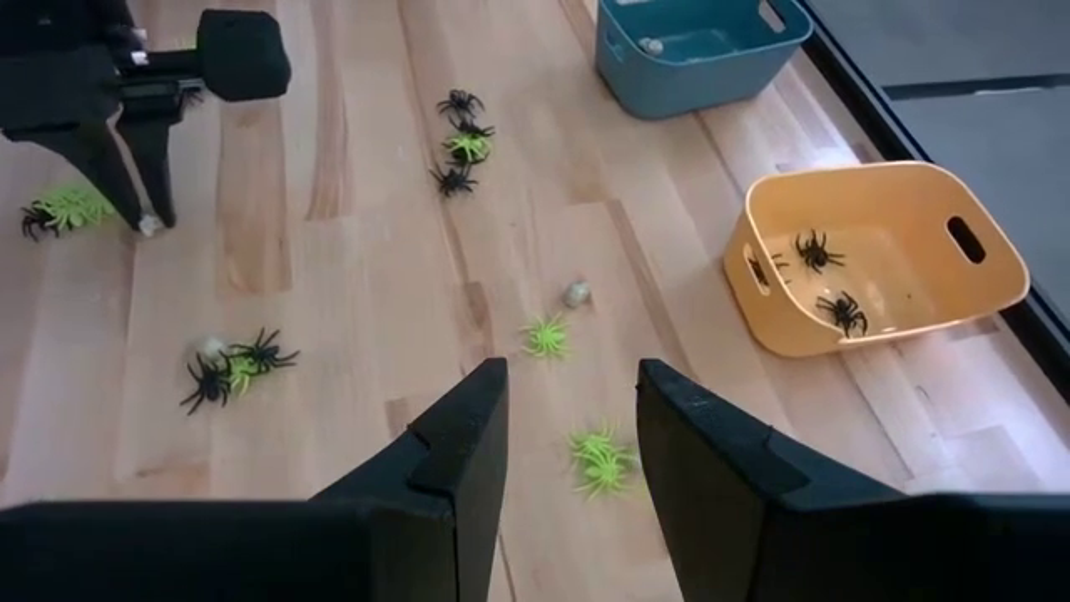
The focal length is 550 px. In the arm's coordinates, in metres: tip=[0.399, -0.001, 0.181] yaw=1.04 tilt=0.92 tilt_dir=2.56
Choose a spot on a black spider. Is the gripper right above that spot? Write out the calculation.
Black spider: pixel (841, 310)
Where the gripper would land: (529, 533)
Gap right in the picture ≈ 0.198 m
Gap up in the picture ≈ 0.133 m
Picture right, in the arm's axes = (cos(yaw), sin(yaw)) = (cos(1.04), sin(1.04)) = (0.506, 0.862)
Picture up, in the arm's axes = (-sin(yaw), cos(yaw)) = (-0.862, 0.506)
Move = gap right × picture right + gap up × picture up = 0.198 × (0.506, 0.862) + 0.133 × (-0.862, 0.506) = (-0.014, 0.238) m
New position = tip + move = (0.399, -0.001) + (-0.014, 0.238) = (0.385, 0.237) m
Length of the move = √((-0.014)² + 0.238²) = 0.238 m
Lined up (within 0.02 m)? 0.238 ≥ 0.02, so no
